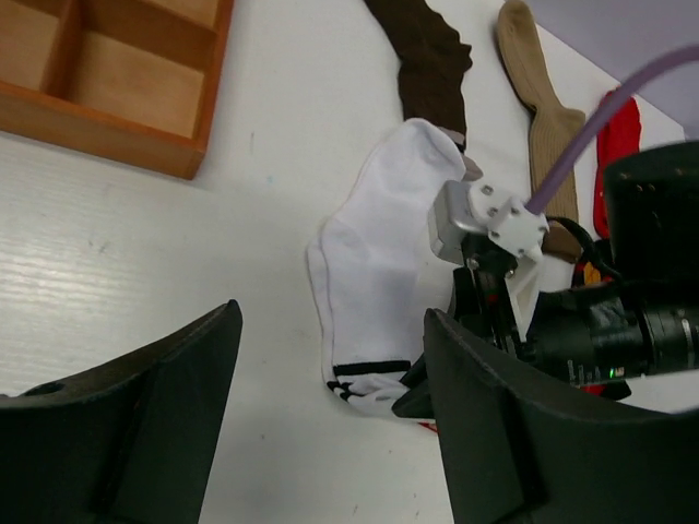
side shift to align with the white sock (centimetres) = right by 2
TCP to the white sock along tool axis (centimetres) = 15
